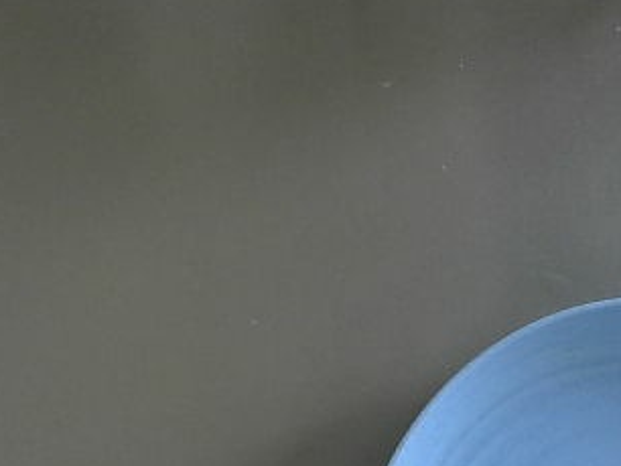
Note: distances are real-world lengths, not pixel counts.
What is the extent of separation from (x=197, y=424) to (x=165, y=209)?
8.2 centimetres

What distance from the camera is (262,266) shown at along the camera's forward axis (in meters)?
0.357

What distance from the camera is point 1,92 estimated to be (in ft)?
1.184

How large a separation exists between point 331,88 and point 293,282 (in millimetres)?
79

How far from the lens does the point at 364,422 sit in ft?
1.146

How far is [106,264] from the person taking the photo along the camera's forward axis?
13.81 inches

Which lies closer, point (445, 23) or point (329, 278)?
point (329, 278)

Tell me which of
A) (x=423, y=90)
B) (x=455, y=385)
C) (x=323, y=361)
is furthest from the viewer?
(x=423, y=90)

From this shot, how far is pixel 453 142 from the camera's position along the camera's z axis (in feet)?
1.234

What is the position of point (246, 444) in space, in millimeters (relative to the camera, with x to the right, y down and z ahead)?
(-23, 78, 342)

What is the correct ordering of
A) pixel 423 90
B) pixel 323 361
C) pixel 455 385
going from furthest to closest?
pixel 423 90 → pixel 323 361 → pixel 455 385

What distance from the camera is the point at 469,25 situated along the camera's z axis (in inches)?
15.25

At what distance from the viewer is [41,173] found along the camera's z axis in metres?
0.356

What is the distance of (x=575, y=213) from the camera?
1.232 ft

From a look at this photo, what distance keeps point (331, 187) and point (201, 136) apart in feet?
0.175

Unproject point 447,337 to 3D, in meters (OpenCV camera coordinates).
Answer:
(0.053, 0.040, 0.360)

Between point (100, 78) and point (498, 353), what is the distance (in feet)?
0.597

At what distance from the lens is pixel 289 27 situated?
37.9 centimetres

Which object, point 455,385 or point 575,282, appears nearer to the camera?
point 455,385

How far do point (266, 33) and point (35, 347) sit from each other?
5.91 inches

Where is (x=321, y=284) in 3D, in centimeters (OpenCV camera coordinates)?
(0.4, 2.0, 35.8)

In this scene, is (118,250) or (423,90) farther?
(423,90)

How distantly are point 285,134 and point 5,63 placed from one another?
10.9cm
